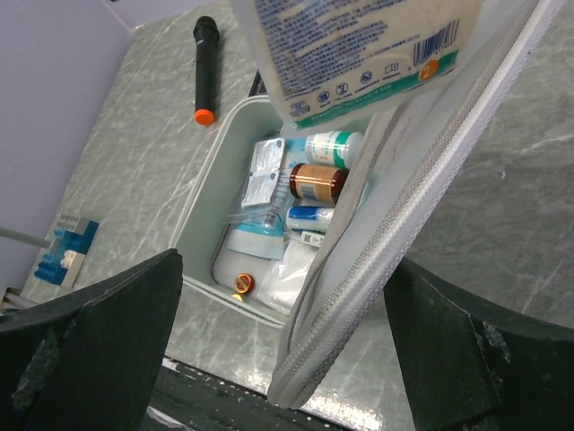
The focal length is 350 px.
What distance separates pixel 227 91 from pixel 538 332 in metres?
0.637

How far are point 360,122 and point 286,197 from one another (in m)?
0.128

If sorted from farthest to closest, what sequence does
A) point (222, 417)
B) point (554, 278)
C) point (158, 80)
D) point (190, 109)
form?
point (158, 80), point (190, 109), point (222, 417), point (554, 278)

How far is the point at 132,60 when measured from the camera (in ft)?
2.805

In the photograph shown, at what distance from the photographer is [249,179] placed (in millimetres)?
487

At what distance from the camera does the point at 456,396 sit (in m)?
0.080

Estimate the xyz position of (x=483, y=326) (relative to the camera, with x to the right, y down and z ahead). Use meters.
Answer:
(0.039, 0.023, 0.071)

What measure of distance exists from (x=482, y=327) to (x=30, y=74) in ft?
3.164

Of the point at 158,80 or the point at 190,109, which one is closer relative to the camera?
the point at 190,109

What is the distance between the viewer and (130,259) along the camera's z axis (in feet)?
1.951

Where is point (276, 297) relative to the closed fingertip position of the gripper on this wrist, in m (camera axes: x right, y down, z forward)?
(-0.014, 0.077, 0.253)

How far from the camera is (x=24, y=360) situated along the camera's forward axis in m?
0.063

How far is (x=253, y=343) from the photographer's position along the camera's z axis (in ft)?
1.411

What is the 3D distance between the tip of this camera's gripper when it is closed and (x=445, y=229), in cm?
27.7

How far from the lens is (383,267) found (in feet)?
0.333

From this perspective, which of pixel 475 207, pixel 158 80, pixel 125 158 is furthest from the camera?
pixel 158 80

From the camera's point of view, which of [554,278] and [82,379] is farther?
[554,278]

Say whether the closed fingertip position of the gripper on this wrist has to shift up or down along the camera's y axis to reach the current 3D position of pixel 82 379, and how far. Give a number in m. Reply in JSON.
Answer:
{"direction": "down", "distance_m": 0.020}

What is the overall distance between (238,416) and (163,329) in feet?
1.106

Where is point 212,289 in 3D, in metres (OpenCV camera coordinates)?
(-0.090, 0.083, 0.386)

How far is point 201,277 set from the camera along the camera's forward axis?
0.462m

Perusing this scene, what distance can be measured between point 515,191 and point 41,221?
0.899m

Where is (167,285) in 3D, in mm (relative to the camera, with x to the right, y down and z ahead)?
(-47, 27, 131)

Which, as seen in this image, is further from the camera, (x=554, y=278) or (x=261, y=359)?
(x=261, y=359)

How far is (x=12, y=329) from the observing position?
6.6 cm

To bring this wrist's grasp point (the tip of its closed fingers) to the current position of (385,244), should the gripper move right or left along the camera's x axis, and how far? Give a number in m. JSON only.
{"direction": "right", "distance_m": 0.032}
